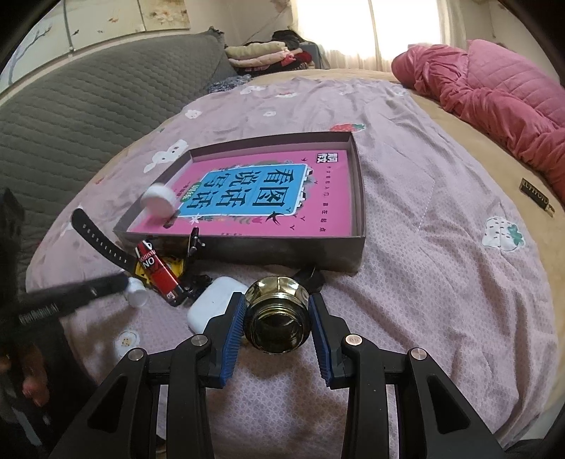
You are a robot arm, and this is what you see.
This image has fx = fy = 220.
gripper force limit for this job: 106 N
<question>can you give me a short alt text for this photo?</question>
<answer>a black gripper with blue-tipped fingers holds a shiny gold-topped object over a bed with a pink-lined tray and some small items on it.</answer>
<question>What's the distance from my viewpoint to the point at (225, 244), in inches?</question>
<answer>7.3 inches.</answer>
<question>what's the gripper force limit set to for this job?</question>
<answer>the gripper force limit is 106 N.</answer>
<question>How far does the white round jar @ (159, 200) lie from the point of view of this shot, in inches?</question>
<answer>9.9 inches.</answer>
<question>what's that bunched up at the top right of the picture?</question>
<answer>it's a pink quilted blanket or comforter.</answer>
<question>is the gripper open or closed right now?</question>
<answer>closed on a gold-topped object</answer>
